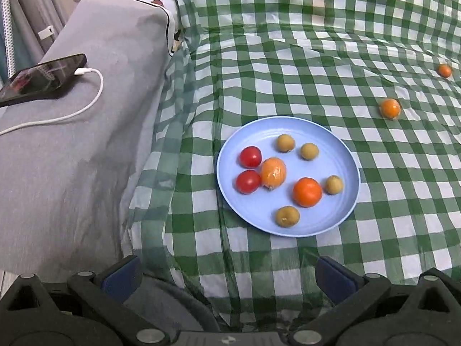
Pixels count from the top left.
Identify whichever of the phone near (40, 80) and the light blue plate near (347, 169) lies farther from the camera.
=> the light blue plate
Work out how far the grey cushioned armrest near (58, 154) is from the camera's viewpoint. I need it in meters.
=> 0.234 m
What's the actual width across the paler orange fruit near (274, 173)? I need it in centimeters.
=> 3.5 cm
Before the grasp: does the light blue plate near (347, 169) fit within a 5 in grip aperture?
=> nope
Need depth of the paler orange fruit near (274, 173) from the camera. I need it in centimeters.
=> 33.8 cm
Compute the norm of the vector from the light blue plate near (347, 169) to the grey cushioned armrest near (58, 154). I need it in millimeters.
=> 366 mm
